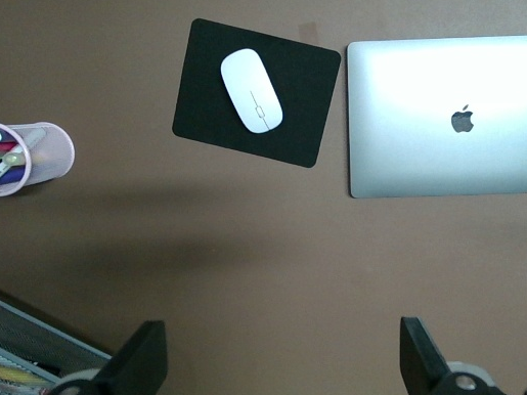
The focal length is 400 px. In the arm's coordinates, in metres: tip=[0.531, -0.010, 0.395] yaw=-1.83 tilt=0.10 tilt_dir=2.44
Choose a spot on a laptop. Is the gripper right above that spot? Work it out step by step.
Laptop: at (453, 116)
Going straight down, the gripper lands at: (314, 172)
Gap right in the image ≈ 0.189 m
Gap up in the image ≈ 0.075 m
Image right, in the arm's axes = (cos(yaw), sin(yaw)) = (cos(-1.83), sin(-1.83)) = (-0.256, -0.967)
Image up, in the arm's axes = (-sin(yaw), cos(yaw)) = (0.967, -0.256)
Move = gap right * image right + gap up * image up = 0.189 * (-0.256, -0.967) + 0.075 * (0.967, -0.256) = (0.024, -0.202) m
Goal = tip + move = (0.531, -0.010) + (0.024, -0.202) = (0.555, -0.212) m
Distance to move = sqrt(0.024^2 + (-0.202)^2) = 0.203 m
Lined up (within 0.02 m)? 0.203 >= 0.02, so no
